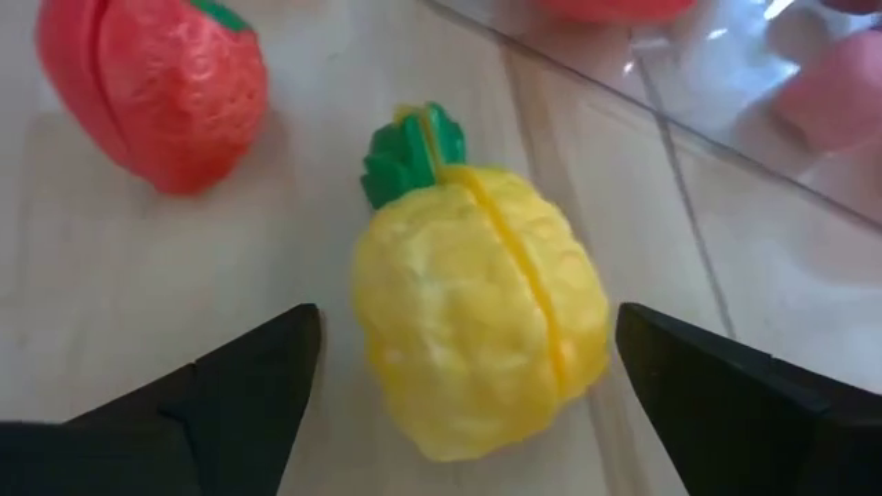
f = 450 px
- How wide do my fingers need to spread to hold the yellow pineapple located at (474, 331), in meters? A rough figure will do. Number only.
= 0.04
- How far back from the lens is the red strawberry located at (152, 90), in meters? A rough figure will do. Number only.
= 0.09
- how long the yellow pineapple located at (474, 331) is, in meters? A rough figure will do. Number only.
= 0.07
